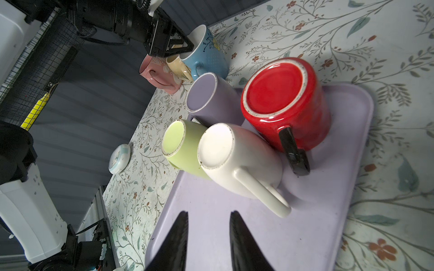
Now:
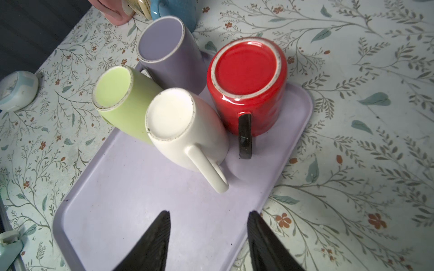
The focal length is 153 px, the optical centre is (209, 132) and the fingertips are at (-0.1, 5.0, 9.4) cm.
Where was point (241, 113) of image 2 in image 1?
[280, 128]
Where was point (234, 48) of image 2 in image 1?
[259, 76]
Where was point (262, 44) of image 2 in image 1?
[282, 63]
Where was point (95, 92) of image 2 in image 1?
[162, 144]
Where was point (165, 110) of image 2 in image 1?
[211, 143]
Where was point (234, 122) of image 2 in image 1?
[277, 140]
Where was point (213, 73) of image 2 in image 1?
[245, 102]
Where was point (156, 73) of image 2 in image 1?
[203, 118]
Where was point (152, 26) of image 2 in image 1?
[193, 85]
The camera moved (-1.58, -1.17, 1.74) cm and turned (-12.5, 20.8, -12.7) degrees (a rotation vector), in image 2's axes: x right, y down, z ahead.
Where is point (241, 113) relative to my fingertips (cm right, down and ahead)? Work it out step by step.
Match in image 1: (280, 128)
Lens distortion: small
Corrected for the turn = (280, 128) rotated by (12.5, -20.8, 12.7) degrees = (224, 105)
Disparity in x = 224 − 241 = -17 px
Pixels from centre = 224 − 209 = 15 px
Depth = (focal length × move right − pixels from centre × move ahead) / disparity = (153 × (-1.58) − 15 × 1.74) / (-17) = (-241.74 − 26.1) / (-17) = -267.84 / (-17) = 15.8 cm
Right of the camera ≈ 3.4 cm
Down from the camera ≈ -1.8 cm
From the fingertips = (right, down, depth) − fingertips = (3.4, -1.8, 15.8) − (-0.1, 5.0, 9.4) = (3.5, -6.8, 6.4) cm
Is that point where the fingertips would close? no
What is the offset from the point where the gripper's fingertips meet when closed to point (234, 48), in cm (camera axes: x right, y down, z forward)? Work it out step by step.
Match in image 1: (259, 76)
Lens distortion: small
Corrected for the turn = (259, 76) rotated by (12.5, -20.8, 12.7) degrees = (219, 47)
Disparity in x = 219 − 234 = -15 px
Pixels from centre = 219 − 209 = 10 px
Depth = (focal length × move right − pixels from centre × move ahead) / disparity = (153 × (-1.58) − 10 × 1.74) / (-15) = (-241.74 − 17.4) / (-15) = -259.14 / (-15) = 17.3 cm
Right of the camera ≈ 2.9 cm
Down from the camera ≈ -8.9 cm
From the fingertips = (right, down, depth) − fingertips = (2.9, -8.9, 17.3) − (-0.1, 5.0, 9.4) = (3.0, -13.9, 7.9) cm
Is that point where the fingertips would close? no
